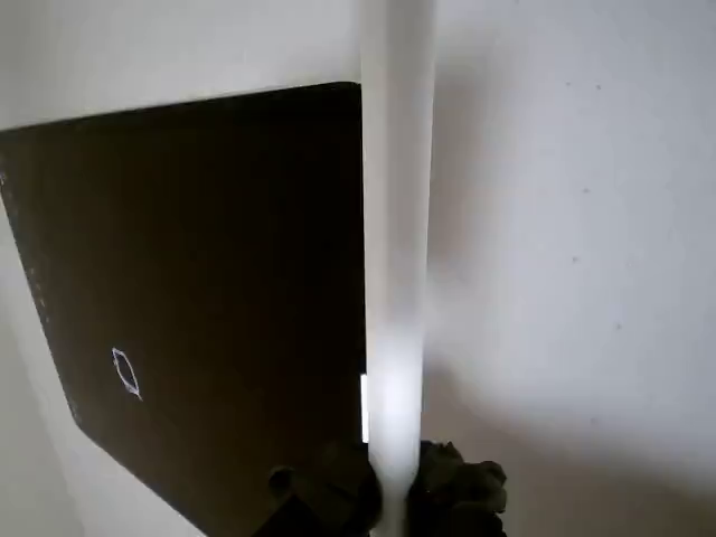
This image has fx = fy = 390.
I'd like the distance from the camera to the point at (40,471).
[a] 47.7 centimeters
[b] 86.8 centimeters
a
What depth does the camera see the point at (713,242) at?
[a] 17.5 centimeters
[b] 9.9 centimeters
b
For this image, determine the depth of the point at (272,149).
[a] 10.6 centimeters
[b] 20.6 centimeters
a
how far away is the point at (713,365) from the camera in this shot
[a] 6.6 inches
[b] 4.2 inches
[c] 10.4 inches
b
